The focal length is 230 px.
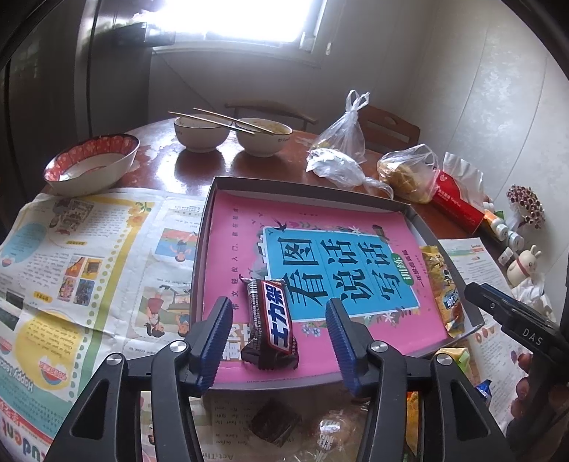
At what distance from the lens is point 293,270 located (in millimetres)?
217

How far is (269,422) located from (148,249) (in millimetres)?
190

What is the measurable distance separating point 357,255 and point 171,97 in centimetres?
127.0

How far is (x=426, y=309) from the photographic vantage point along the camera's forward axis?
0.699 ft

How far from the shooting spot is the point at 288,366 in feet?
0.46

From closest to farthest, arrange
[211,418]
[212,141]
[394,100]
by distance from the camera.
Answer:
[211,418]
[212,141]
[394,100]

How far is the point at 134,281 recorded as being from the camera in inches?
6.72

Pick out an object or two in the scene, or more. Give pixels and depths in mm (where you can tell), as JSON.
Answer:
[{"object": "newspaper", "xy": [83, 271]}, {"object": "shallow grey tray", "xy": [308, 192], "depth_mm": 298}, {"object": "dark chocolate bar", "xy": [272, 325], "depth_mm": 146}]

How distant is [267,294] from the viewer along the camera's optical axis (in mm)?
168

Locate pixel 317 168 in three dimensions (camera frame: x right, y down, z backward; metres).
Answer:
(0.058, -0.109, -0.385)

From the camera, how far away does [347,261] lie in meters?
0.24

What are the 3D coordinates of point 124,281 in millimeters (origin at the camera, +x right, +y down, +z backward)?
(-146, 44, -167)

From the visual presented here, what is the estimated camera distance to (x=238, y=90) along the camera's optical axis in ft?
3.44

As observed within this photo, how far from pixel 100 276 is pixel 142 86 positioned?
1.15 m

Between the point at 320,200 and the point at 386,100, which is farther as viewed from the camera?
the point at 386,100

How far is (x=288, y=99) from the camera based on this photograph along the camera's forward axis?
3.681 ft

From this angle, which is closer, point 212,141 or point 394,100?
point 212,141

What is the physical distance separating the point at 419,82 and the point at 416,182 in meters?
1.14
